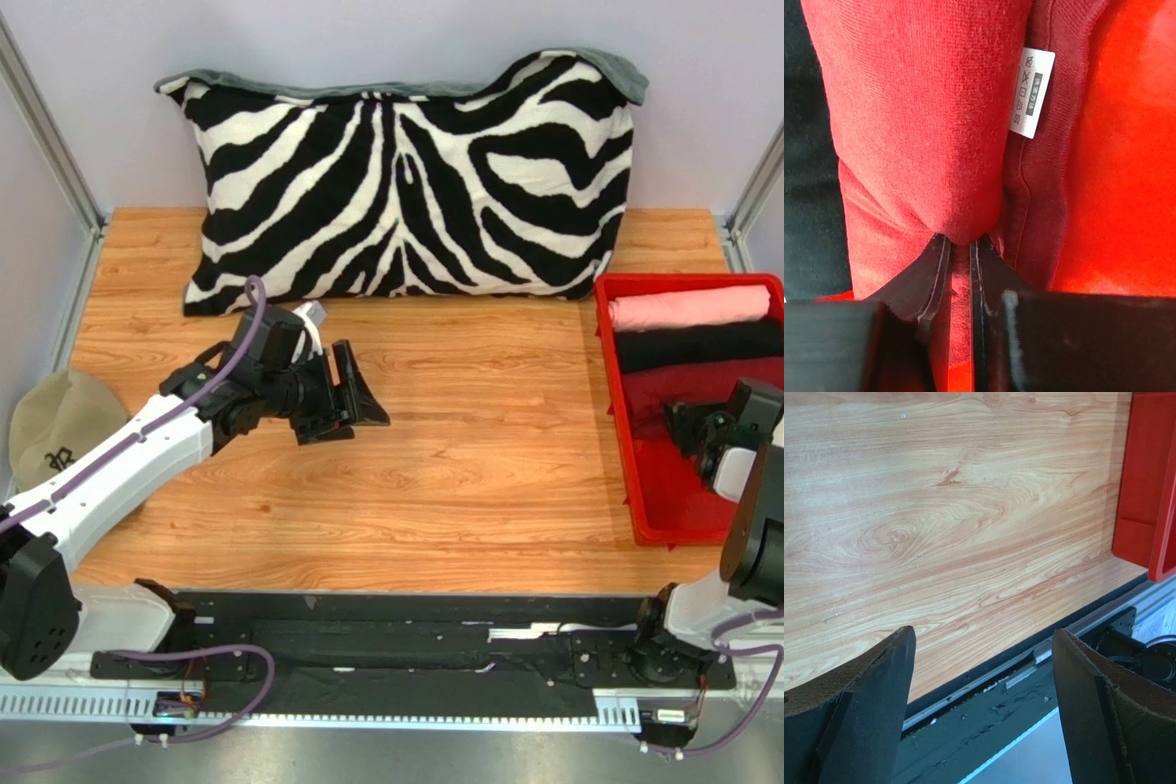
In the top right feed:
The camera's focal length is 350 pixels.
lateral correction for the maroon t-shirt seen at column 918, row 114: Left
